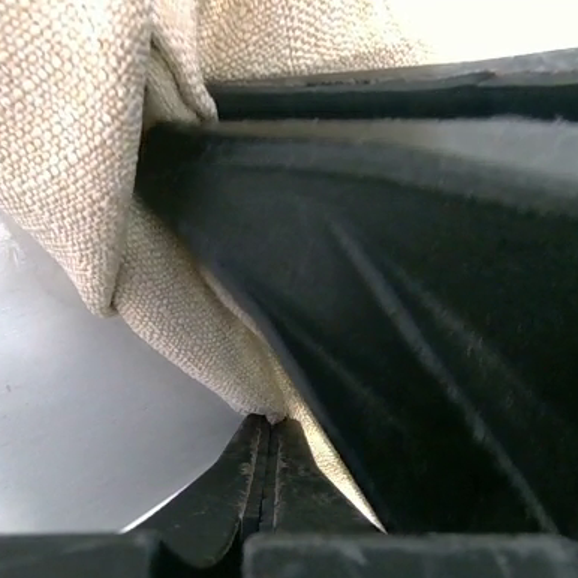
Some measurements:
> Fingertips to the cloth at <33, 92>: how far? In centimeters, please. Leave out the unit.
9.5
